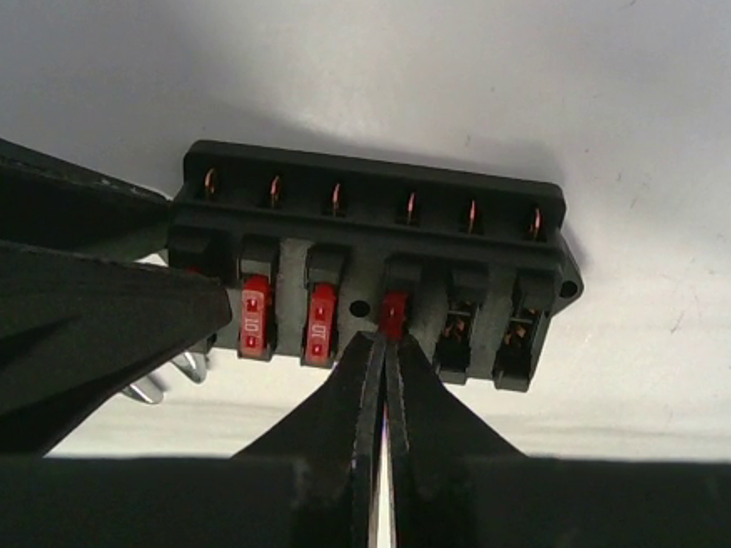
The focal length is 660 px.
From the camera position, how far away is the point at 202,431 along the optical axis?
0.227 meters

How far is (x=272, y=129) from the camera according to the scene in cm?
16.3

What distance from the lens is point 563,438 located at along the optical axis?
212mm

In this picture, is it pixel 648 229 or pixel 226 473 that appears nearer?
pixel 226 473

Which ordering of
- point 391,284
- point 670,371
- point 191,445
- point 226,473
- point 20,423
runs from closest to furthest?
point 226,473 < point 20,423 < point 391,284 < point 670,371 < point 191,445

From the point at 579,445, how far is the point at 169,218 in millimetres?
147

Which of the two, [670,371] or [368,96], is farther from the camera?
[670,371]

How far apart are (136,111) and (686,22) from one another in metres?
0.130

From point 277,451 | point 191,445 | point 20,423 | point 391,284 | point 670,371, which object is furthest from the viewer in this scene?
point 191,445

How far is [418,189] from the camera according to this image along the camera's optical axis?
0.154 m

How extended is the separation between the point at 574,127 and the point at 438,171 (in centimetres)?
3.4

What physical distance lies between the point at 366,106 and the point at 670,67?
0.231ft

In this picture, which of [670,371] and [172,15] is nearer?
[172,15]

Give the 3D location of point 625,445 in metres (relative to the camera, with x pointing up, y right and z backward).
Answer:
(-0.056, 0.085, -0.211)

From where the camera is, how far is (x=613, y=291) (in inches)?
7.04

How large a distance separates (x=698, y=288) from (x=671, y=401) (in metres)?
0.043

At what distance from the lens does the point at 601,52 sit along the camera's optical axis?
144 millimetres

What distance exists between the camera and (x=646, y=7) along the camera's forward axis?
138mm

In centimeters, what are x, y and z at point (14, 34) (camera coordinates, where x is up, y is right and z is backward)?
(5.6, -8.3, -15.7)

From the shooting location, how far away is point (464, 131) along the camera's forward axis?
0.158 meters

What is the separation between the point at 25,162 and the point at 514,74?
108mm

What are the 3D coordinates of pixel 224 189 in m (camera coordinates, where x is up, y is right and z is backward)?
(0.020, -0.034, -0.160)

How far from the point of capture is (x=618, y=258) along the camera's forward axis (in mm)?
173
